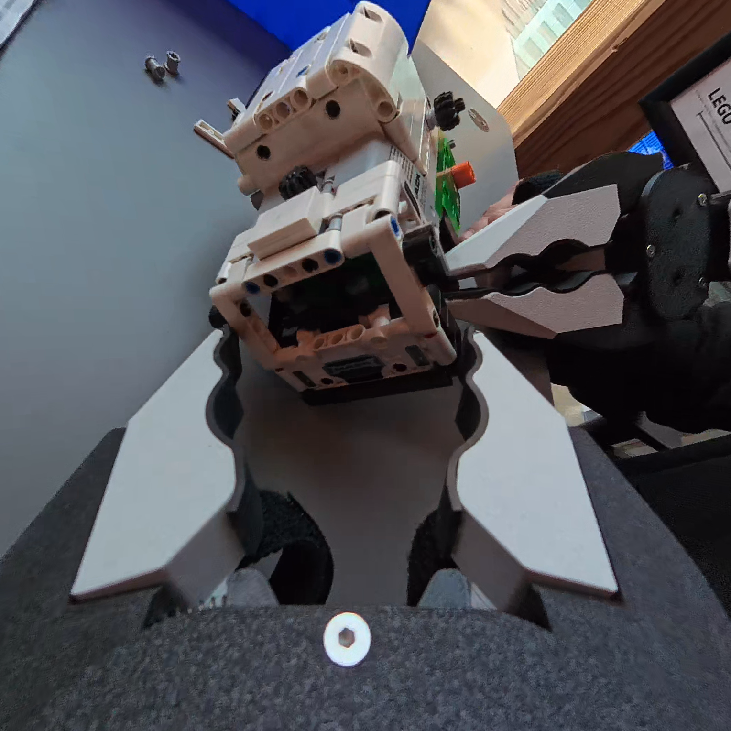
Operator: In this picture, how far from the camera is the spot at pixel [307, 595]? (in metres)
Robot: Roughly 0.129 m.
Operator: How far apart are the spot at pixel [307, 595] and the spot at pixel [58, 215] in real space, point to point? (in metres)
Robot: Roughly 0.174 m.
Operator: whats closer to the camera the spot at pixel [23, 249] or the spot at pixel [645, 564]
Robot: The spot at pixel [645, 564].
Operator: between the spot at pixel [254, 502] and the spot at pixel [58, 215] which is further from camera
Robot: The spot at pixel [58, 215].
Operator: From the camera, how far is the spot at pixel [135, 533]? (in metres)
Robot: Roughly 0.065 m.
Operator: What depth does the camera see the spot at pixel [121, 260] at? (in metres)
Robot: Roughly 0.158 m.
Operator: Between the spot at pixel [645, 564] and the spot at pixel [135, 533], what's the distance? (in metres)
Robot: Roughly 0.085 m.
